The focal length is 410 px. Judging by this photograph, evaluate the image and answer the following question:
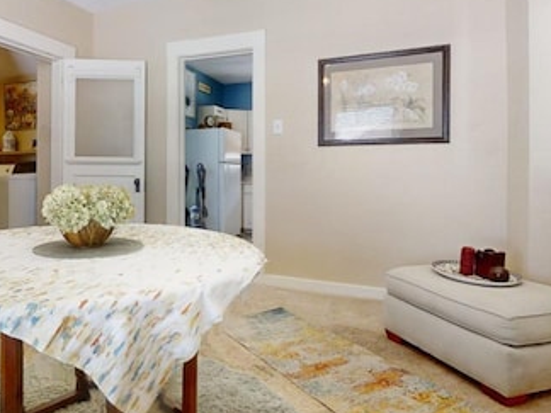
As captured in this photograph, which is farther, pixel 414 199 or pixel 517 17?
pixel 414 199

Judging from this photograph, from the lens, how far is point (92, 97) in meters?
3.50

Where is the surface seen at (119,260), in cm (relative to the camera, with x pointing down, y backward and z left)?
(14, -104, 41)

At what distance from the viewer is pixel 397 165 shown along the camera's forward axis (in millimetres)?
3120

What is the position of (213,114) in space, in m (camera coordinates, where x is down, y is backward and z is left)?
(-1.36, -5.84, 0.94)

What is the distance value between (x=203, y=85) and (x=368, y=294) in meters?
3.93

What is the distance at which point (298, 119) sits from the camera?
3.28m

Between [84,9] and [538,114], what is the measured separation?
12.1 feet

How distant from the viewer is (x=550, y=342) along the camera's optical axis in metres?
1.88

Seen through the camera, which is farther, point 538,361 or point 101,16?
point 101,16

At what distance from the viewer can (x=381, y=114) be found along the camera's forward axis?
311 cm

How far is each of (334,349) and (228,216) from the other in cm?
327

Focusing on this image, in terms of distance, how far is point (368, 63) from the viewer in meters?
3.09

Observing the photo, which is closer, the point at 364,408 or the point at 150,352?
the point at 150,352

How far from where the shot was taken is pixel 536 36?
2.46 meters

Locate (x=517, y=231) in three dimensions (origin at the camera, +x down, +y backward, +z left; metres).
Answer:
(0.13, -2.76, -1.42)

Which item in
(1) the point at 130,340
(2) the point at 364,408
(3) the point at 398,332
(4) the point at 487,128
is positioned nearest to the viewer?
(1) the point at 130,340

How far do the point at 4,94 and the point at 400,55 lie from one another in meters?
5.30

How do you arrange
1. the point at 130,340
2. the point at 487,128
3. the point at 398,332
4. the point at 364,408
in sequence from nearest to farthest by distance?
the point at 130,340, the point at 364,408, the point at 398,332, the point at 487,128

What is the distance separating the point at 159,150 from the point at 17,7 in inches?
64.0

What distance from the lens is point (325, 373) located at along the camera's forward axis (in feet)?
6.63

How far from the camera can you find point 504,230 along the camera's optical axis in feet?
9.84

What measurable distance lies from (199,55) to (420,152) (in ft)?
6.47
